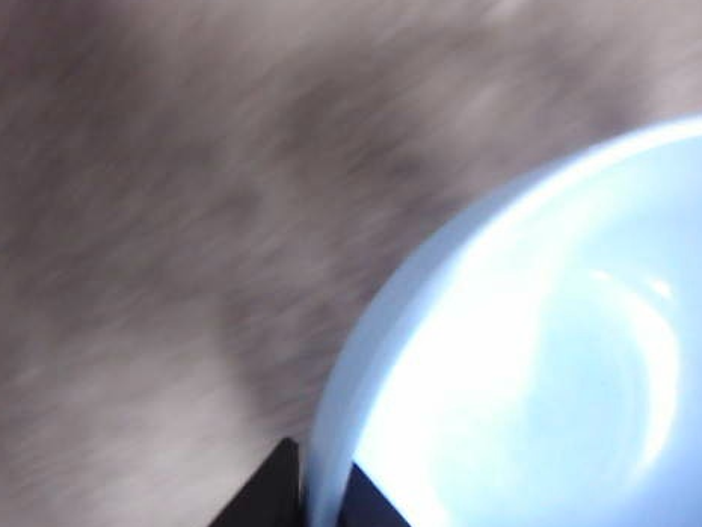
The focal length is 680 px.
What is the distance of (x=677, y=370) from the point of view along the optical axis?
0.556 feet

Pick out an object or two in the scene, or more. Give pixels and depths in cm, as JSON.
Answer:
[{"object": "bowl", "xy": [571, 414], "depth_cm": 16.9}]

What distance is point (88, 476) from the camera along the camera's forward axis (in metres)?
0.145

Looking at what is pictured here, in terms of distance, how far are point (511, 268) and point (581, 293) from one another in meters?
0.021

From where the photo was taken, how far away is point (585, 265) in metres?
0.164

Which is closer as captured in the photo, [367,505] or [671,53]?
[367,505]

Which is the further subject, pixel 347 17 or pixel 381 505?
pixel 347 17

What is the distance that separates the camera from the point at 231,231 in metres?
0.155

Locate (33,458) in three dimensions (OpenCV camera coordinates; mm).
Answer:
(-67, 41, 140)

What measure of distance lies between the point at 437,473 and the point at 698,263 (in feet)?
0.246

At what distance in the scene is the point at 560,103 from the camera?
0.191 m

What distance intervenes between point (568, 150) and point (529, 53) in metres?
0.028

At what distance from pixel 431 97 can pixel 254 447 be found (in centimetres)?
9.6

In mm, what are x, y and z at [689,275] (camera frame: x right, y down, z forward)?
(77, 3, 162)

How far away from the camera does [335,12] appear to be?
162 mm

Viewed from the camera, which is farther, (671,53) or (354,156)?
(671,53)

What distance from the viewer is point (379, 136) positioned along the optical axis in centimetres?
16.9

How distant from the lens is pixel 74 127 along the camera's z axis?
0.140 metres
